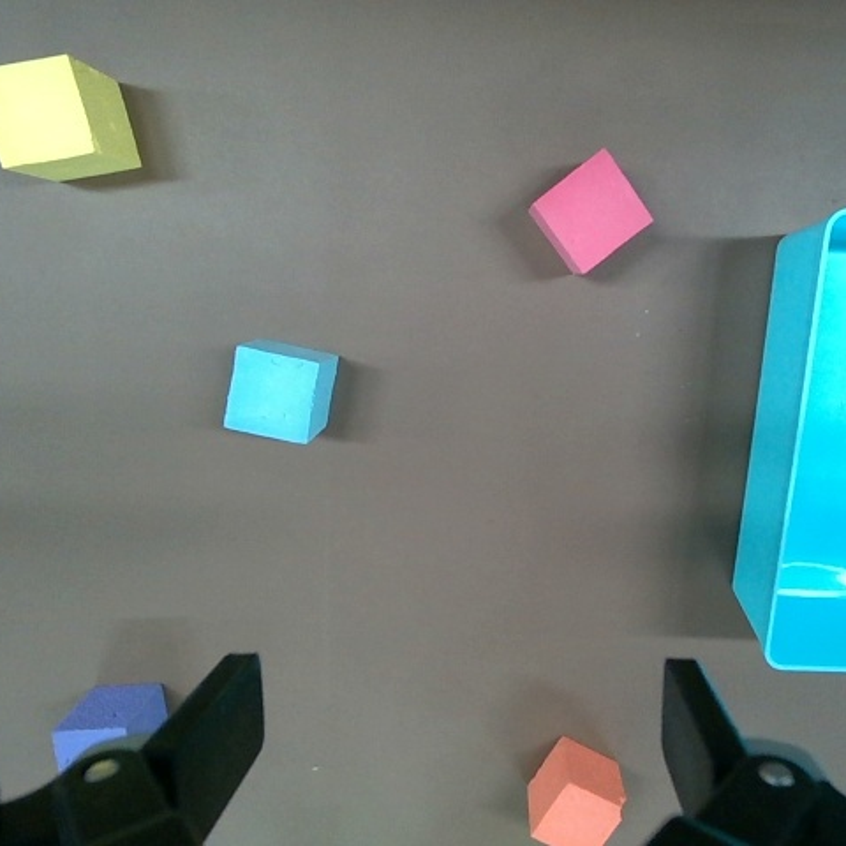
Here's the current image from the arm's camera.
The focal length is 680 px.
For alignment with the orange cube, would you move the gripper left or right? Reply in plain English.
The answer is right.
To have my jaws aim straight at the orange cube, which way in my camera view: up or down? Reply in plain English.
Move the hand down.
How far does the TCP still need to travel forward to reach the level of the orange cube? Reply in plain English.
About 13.6 inches.
